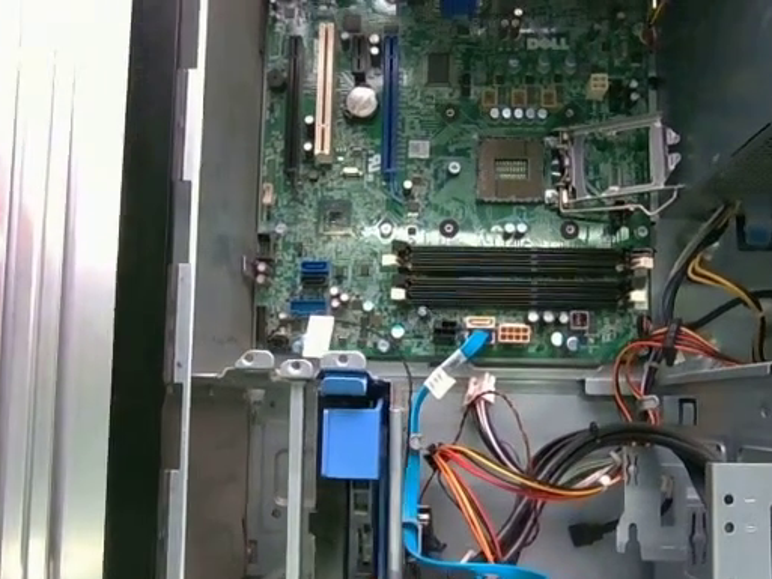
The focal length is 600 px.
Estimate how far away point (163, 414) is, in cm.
21.6
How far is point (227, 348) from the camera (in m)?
0.334
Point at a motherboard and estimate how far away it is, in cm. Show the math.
Location: (462, 179)
Edge pixels: (262, 172), (662, 183)
Apparent size = √((662 - 262)² + (183 - 172)²) = 400 px
Physical size ≈ 24.9 cm
Depth = focal length × physical size / apparent size = 600 × 24.9 / 400 = 37.4 cm
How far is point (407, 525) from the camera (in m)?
0.294
